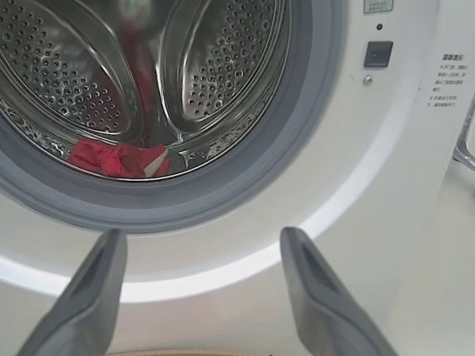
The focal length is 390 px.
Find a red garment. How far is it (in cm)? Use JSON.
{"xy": [122, 160], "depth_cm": 40.6}
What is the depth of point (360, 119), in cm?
33.0
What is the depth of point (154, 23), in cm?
52.7
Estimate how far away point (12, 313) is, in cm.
36.4
